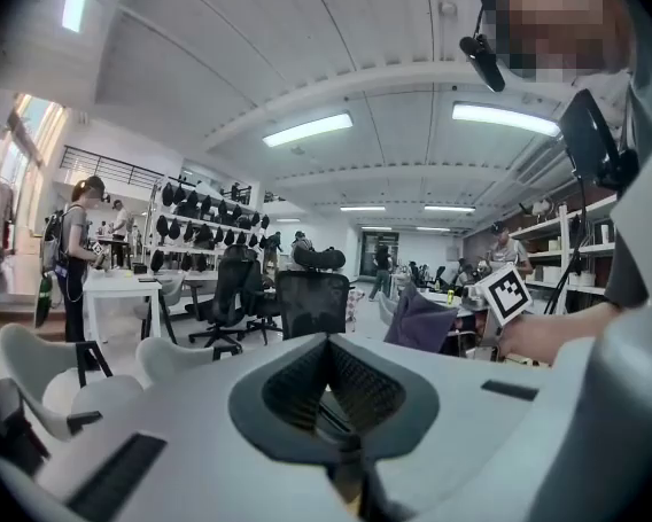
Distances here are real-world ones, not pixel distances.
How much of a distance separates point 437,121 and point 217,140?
10.158 ft

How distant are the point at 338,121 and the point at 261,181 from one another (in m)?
2.684

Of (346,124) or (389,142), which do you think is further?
(389,142)

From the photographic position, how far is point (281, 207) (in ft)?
16.448

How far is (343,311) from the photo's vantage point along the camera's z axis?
1198 millimetres

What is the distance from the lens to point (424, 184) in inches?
130.79

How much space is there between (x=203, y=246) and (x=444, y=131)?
378.2 cm

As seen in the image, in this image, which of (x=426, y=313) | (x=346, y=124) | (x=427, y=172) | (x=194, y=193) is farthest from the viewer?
(x=427, y=172)

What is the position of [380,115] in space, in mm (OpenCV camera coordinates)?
(675, -1789, 1697)

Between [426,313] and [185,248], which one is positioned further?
[185,248]

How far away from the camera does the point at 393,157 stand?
2.603 meters

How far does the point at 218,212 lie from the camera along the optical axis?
94.73 inches

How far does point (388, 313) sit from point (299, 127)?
220.6cm

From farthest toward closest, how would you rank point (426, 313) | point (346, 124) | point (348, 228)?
point (348, 228), point (346, 124), point (426, 313)

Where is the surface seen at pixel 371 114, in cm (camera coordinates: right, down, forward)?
(56.1, -180.4, 170.7)

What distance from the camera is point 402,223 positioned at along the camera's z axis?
476.3 cm

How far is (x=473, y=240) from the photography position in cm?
445.5

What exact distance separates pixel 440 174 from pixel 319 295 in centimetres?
306.0

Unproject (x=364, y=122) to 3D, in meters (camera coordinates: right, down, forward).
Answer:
(0.506, -1.812, 1.869)

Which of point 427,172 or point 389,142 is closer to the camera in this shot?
point 389,142

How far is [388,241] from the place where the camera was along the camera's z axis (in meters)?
5.131

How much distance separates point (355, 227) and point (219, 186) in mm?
7073

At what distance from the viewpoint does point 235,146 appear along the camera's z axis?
8.136ft
